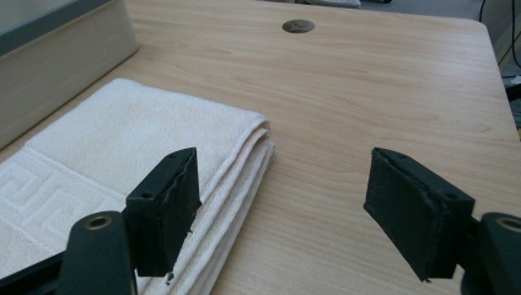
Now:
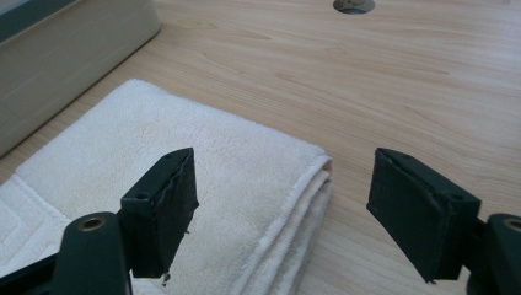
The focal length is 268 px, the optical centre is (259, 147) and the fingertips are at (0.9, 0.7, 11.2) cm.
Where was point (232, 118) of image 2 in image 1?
[197, 99]
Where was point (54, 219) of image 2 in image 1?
[61, 171]
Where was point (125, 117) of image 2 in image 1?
[114, 101]
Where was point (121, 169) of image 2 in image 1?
[112, 135]
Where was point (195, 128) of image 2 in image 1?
[169, 106]
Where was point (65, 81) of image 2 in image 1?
[57, 88]
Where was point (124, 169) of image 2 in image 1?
[115, 135]
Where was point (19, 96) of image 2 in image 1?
[18, 98]
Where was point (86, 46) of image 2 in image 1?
[76, 59]
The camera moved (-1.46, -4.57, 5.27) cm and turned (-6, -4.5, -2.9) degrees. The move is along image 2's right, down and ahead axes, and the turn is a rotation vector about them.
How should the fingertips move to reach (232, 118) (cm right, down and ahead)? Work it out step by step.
Same point in image 1: (197, 99)
Lens distortion: small
With the camera's turn undone = (197, 99) rotated by (6, 4.5, 2.9) degrees = (221, 68)
Shift in y = 68 − 118 = -50 px
Pixels from centre = 68 − 147 = -79 px
Depth = (focal length × move down − pixels from centre × move ahead) ÷ shift = (268 × (-4.57) − (-79) × 5.27) ÷ (-50) = (-1224.76 − (-416.33)) ÷ (-50) = -808.43 ÷ (-50) = 16.2 cm
Right of the camera = (x − centre x) × depth ÷ focal length = (232 − 259) × 16.2 ÷ 268 = -1.6 cm
Down from the camera = (y − centre y) × depth ÷ focal length = (118 − 147) × 16.2 ÷ 268 = -1.8 cm
Offset = (right, down, depth) − fingertips = (-1.6, -1.8, 16.2) − (0.9, 0.7, 11.2) = (-2.5, -2.5, 5.0) cm
Between the fingers? no
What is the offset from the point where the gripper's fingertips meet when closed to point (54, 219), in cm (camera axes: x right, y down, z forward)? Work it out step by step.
Same point in image 1: (61, 171)
Lens distortion: small
With the camera's turn undone = (61, 171) rotated by (6, 4.5, 2.9) degrees = (92, 133)
Shift in y = 133 − 219 = -86 px
Pixels from centre = 133 − 147 = -14 px
Depth = (focal length × move down − pixels from centre × move ahead) ÷ shift = (268 × (-4.57) − (-14) × 5.27) ÷ (-86) = (-1224.76 − (-73.78)) ÷ (-86) = -1150.98 ÷ (-86) = 13.4 cm
Right of the camera ≈ -10.4 cm
Down from the camera ≈ 3.7 cm
Offset = (right, down, depth) − fingertips = (-10.4, 3.7, 13.4) − (0.9, 0.7, 11.2) = (-11.3, 3.0, 2.2) cm
Between the fingers? no
